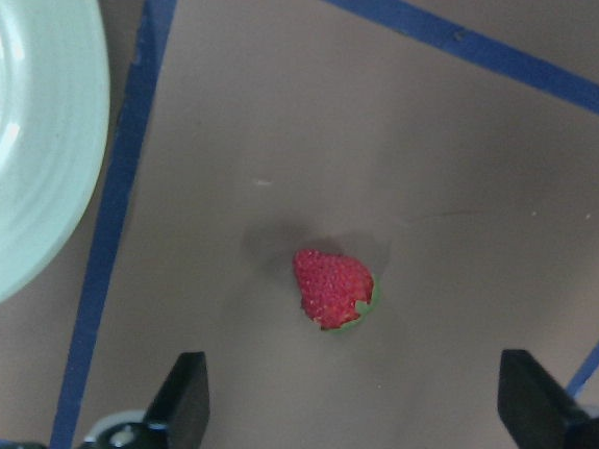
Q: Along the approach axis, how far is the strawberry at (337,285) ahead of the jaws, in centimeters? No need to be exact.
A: approx. 4 centimeters
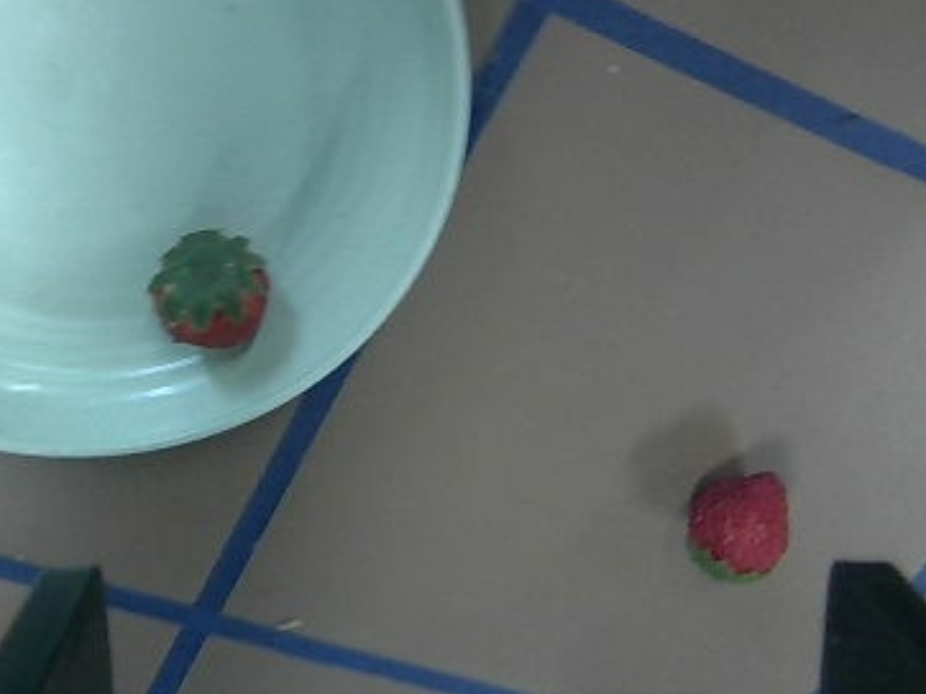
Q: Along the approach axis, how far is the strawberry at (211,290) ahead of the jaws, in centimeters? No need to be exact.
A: approx. 15 centimeters
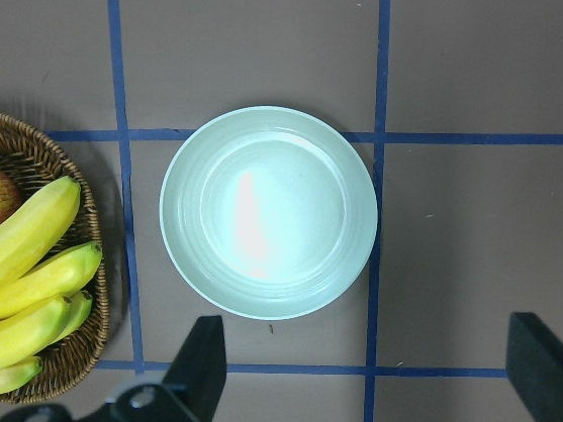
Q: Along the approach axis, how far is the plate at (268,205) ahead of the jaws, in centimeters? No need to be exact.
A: approx. 29 centimeters
